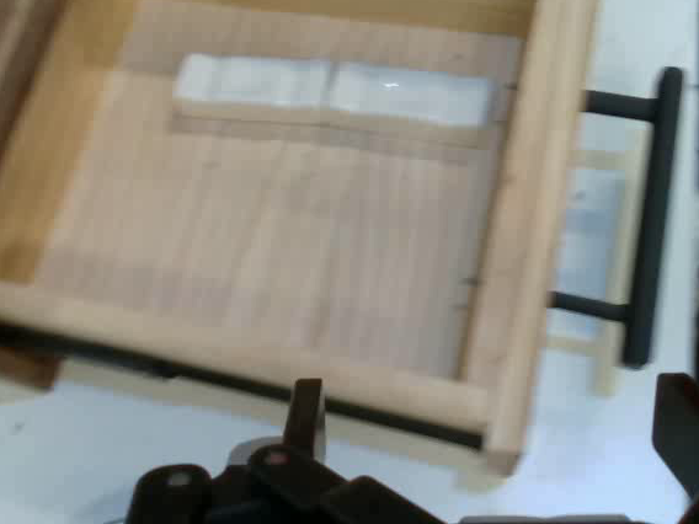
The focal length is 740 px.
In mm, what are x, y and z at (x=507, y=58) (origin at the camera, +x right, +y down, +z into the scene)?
(106, -137, 502)

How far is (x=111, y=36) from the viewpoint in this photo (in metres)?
0.547

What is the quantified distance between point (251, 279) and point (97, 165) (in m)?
0.146

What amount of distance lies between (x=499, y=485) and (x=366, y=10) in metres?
0.327

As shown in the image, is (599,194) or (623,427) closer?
(623,427)

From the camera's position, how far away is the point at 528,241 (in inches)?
14.31

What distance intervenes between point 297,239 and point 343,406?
0.134 meters

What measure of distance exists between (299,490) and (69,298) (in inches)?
12.36

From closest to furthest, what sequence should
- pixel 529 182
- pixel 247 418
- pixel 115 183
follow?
1. pixel 529 182
2. pixel 247 418
3. pixel 115 183

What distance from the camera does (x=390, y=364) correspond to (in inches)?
17.61

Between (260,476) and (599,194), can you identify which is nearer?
(260,476)

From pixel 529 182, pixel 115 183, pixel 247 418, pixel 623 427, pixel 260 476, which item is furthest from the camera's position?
pixel 115 183

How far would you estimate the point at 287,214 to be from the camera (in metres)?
0.489

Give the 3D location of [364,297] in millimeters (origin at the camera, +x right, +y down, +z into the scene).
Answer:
(10, 22, 462)

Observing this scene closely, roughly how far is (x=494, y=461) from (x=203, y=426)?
20.4cm

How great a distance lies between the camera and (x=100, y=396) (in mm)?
492

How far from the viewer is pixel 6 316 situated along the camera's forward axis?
0.405 metres

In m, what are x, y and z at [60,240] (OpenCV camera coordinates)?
(-0.196, -0.015, 0.510)

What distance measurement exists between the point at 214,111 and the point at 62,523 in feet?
0.928

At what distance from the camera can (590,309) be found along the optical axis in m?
0.434

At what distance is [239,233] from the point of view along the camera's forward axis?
0.490 meters

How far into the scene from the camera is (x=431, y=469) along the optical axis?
0.439 meters

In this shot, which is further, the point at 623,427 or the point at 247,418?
the point at 247,418
